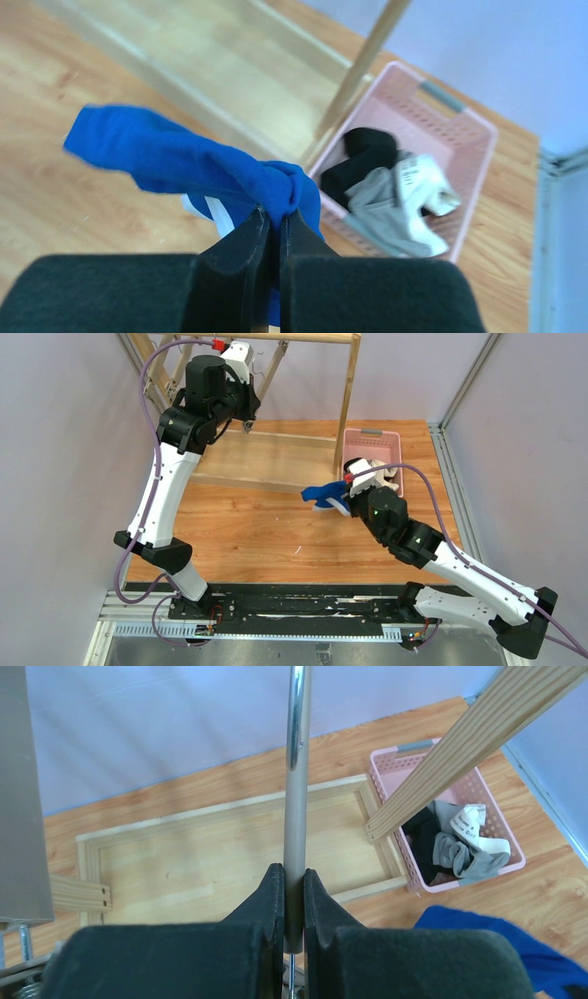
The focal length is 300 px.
the bright blue briefs at <187, 156> distance to camera: 13 cm.
depth to the pink basket at <398, 97>: 53 cm.
estimated depth of the black briefs at <361, 156>: 42 cm.
line length the black briefs at <361, 156> to the point at <160, 147>: 33 cm.
